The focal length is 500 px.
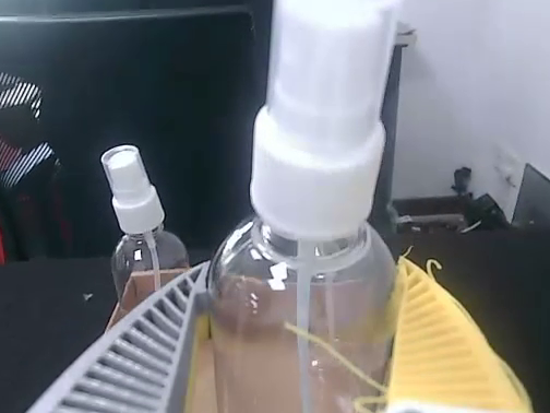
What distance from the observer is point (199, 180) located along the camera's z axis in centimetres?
56.4

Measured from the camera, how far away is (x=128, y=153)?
256mm

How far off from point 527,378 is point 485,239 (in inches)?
6.46

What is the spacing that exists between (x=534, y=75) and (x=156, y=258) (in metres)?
1.390

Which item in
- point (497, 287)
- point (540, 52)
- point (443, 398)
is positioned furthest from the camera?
point (540, 52)

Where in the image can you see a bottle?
(302, 323)

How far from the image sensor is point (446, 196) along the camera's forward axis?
183.1 centimetres

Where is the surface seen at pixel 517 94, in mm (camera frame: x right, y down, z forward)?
(706, -325, 1432)

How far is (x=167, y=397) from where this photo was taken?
87 millimetres

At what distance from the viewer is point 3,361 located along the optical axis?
13.51 inches

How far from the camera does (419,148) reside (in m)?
1.782

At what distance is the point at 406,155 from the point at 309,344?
176.7 centimetres

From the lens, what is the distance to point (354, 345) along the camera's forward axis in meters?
0.107

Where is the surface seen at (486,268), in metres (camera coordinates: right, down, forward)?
(0.175, 0.051, 0.411)

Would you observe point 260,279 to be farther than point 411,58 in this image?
No

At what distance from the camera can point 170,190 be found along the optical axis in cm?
57.2

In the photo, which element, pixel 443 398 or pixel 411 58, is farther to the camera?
pixel 411 58

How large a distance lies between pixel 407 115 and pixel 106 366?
1.744 meters
